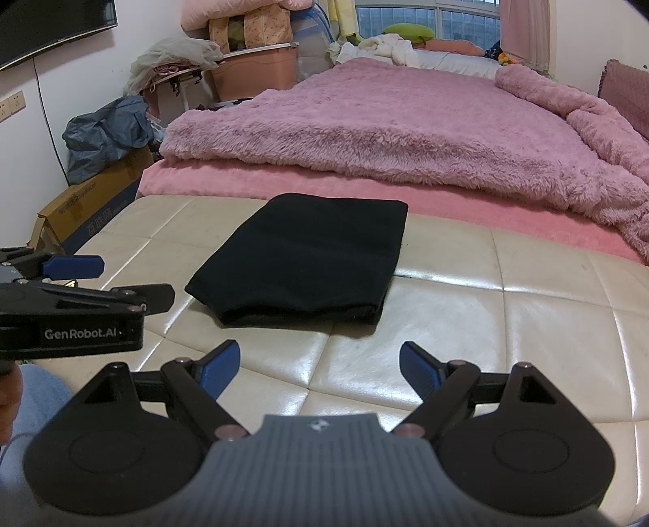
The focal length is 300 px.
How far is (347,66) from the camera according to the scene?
1622mm

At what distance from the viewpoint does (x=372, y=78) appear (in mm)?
1302

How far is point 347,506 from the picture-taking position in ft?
0.12

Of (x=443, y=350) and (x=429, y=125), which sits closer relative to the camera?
(x=443, y=350)

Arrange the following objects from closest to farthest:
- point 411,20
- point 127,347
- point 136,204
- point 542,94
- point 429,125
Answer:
point 127,347, point 429,125, point 136,204, point 542,94, point 411,20

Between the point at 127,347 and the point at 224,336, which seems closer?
the point at 127,347

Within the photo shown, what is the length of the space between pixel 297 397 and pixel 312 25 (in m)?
2.33

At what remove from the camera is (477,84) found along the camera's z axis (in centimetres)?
132.2

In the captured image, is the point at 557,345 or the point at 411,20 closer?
the point at 557,345

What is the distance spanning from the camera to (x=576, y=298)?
0.32 m

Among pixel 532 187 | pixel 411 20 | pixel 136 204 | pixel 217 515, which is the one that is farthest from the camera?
pixel 411 20

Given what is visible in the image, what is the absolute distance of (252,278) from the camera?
353 millimetres

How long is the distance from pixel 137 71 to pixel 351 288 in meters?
1.65

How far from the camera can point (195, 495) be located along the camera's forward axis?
0.04 m

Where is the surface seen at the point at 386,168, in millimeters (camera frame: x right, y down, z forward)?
(117, -193, 528)

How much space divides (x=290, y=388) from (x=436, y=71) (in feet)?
6.61

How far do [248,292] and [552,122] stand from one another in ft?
4.13

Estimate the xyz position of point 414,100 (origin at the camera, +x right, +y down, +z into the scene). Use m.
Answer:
(0.303, -0.569, 0.853)

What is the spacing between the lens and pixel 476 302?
341 millimetres

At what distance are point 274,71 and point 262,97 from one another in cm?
92.6

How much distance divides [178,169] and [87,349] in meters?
0.70

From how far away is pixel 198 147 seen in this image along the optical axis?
0.62 m

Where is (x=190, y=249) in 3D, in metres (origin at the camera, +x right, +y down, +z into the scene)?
(-0.220, -0.040, 0.473)
